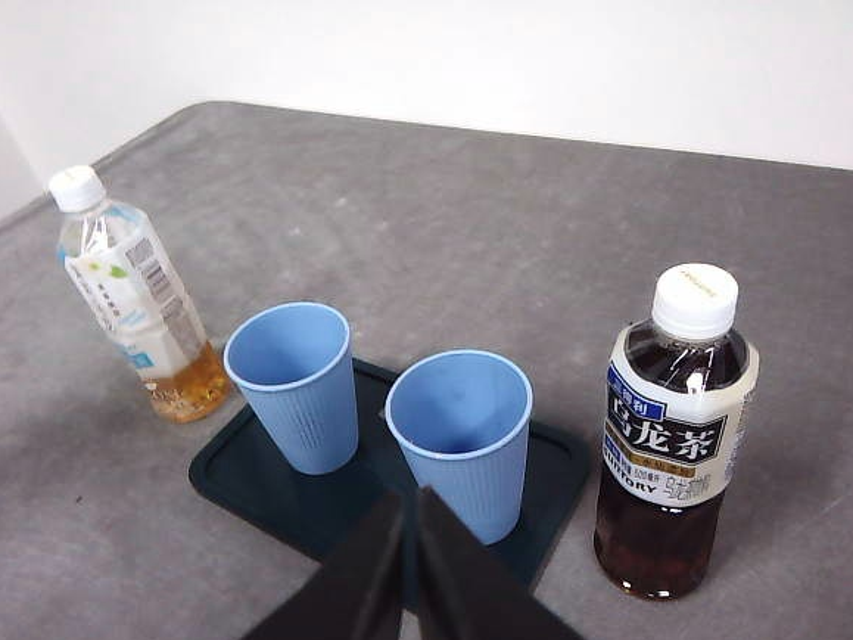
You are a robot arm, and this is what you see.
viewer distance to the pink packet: not found
tool tip to the dark bottle: 18.6 centimeters
